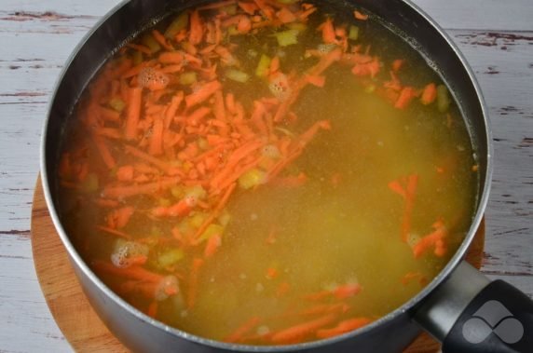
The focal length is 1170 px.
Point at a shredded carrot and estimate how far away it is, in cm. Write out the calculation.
Pixel: (133, 113)
Edges: (129, 139), (137, 87)
Span in pixels = √((137 − 129)² + (139 − 87)²) = 53 px
True span ≈ 2.3 cm
Depth = focal length × true span / span in pixels = 1170 × 2.3 / 53 = 50.8 cm
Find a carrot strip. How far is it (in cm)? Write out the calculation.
Pixel: (140, 188)
Edges: (102, 195), (179, 182)
Span in pixels = √((179 − 102)² + (195 − 182)²) = 78 px
True span ≈ 3.3 cm
Depth = focal length × true span / span in pixels = 1170 × 3.3 / 78 = 49.5 cm
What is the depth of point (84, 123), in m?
0.51
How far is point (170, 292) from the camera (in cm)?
47.5
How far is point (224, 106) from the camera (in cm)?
51.7
